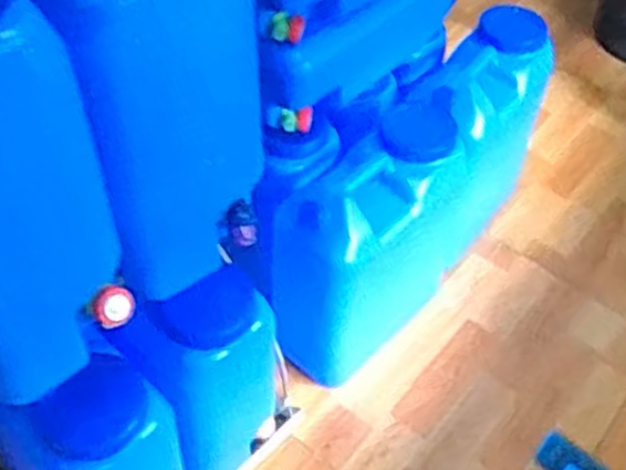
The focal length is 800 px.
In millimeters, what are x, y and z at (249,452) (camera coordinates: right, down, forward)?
(-109, 367, 1382)

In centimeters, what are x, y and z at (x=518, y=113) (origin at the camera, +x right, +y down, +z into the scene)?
(41.0, -24.5, 161.5)

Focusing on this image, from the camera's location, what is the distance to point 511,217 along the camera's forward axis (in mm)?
1889

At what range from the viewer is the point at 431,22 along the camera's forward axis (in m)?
1.43

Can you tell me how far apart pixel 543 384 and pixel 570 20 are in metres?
1.41

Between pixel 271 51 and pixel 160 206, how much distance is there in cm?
42.8

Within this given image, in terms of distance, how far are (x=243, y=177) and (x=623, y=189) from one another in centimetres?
147.8

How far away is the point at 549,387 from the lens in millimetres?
1595

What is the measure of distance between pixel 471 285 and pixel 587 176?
0.55 m

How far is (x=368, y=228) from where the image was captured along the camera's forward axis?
1.25m

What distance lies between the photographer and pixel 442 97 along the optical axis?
1.43m

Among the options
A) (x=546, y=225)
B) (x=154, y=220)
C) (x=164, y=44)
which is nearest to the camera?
(x=164, y=44)

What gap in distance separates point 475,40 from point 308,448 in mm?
855

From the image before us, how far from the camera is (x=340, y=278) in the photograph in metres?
1.31

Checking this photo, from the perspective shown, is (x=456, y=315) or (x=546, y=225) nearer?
(x=456, y=315)

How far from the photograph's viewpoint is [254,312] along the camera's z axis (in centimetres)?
105.7

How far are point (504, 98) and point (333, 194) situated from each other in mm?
483

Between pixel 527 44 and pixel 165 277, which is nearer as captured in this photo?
pixel 165 277

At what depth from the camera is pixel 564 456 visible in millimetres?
1448

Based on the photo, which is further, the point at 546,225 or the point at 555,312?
the point at 546,225

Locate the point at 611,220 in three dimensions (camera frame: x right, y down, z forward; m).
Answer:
(0.713, -0.037, 1.961)

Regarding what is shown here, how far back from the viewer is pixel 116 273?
34.16 inches

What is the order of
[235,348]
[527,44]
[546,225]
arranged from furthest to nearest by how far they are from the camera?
[546,225], [527,44], [235,348]
